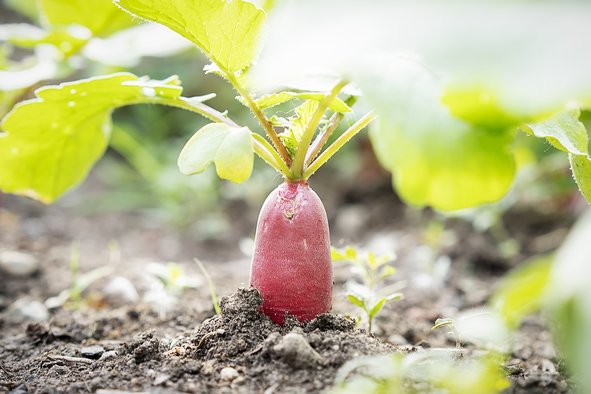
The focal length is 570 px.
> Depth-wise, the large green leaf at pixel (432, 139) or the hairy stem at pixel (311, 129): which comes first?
the large green leaf
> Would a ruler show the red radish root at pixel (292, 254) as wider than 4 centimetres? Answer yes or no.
no
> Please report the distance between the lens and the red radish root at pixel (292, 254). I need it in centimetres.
17.9 centimetres
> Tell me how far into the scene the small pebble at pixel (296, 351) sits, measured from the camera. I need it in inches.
6.2 inches
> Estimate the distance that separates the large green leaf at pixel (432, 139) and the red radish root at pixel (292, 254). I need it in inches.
2.4 inches
